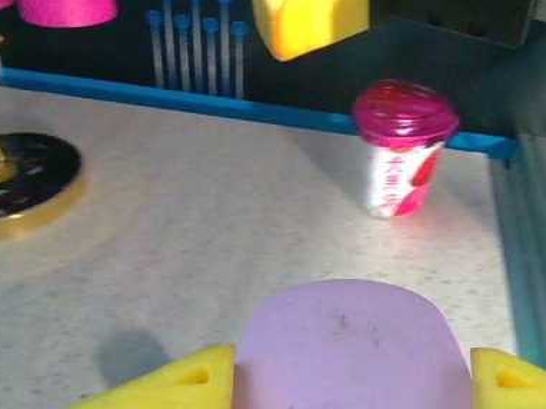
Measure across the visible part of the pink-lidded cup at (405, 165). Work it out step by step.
Real size ≈ 12.6 cm
Opposite edges: (405, 82), (405, 215)
Size in the image = 215 - 82 = 133 px
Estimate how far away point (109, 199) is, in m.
0.527
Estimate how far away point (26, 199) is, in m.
0.485
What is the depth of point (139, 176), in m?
0.563
